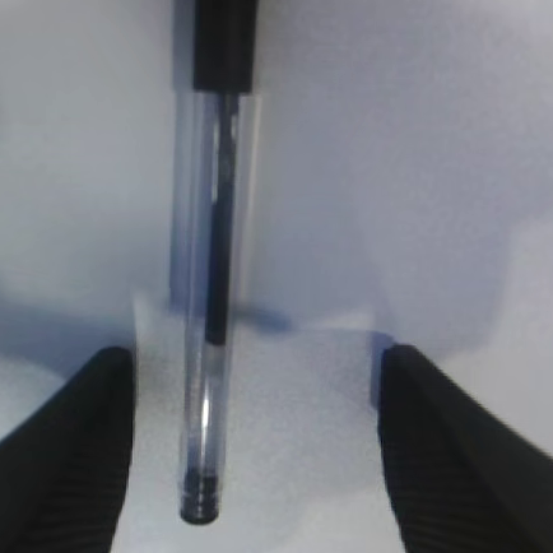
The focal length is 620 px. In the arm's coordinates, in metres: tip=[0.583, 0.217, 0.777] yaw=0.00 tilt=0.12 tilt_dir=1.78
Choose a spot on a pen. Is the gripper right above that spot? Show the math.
Pen: at (214, 261)
Going straight down, the gripper lands at: (255, 386)
Gap right in the image ≈ -0.008 m
Gap up in the image ≈ 0.025 m
Image right, in the arm's axes = (cos(yaw), sin(yaw)) = (cos(0.00), sin(0.00)) = (1.000, 0.000)
Image up, in the arm's axes = (-sin(yaw), cos(yaw)) = (0.000, 1.000)
Move = gap right × image right + gap up × image up = -0.008 × (1.000, 0.000) + 0.025 × (0.000, 1.000) = (-0.008, 0.025) m
New position = tip + move = (0.583, 0.217) + (-0.008, 0.025) = (0.575, 0.242) m
Length of the move = √((-0.008)² + 0.025²) = 0.026 m
Lined up (within 0.02 m)? 0.026 ≥ 0.02, so no
